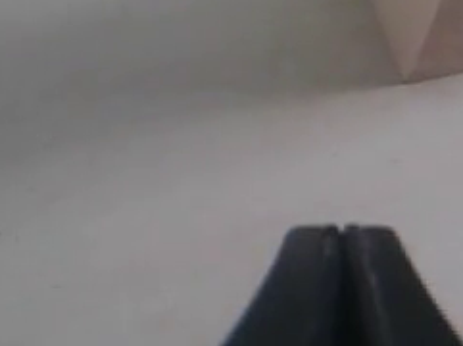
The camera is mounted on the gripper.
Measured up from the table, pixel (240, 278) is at 0 millimetres.
